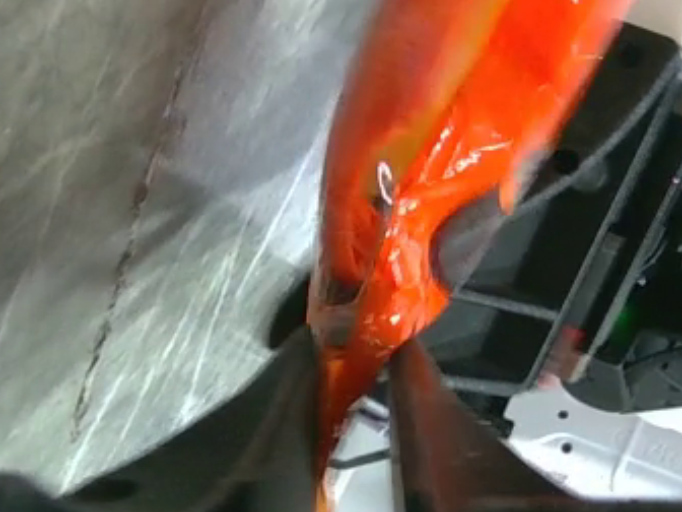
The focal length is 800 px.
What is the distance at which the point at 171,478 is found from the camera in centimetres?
8.0

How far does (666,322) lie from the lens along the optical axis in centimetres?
30.8

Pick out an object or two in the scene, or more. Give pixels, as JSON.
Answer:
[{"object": "orange film", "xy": [514, 43]}]

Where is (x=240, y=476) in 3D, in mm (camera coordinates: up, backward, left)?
(-22, -80, 10)

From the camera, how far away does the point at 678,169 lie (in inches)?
8.33

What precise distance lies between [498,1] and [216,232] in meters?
0.123

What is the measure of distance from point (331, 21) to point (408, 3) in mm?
105

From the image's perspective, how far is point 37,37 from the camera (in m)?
0.112

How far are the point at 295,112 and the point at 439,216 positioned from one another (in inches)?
4.64

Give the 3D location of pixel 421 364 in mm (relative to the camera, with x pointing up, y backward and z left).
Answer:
(-16, -120, -12)

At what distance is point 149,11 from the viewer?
13.6cm

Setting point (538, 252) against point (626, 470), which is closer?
point (538, 252)

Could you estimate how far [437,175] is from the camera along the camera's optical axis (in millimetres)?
135

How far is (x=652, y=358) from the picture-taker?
316 millimetres

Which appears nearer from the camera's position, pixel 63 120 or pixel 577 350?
pixel 63 120

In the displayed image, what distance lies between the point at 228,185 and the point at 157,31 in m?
0.080

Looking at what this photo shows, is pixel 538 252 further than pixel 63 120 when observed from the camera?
Yes

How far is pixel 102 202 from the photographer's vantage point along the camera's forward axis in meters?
0.155
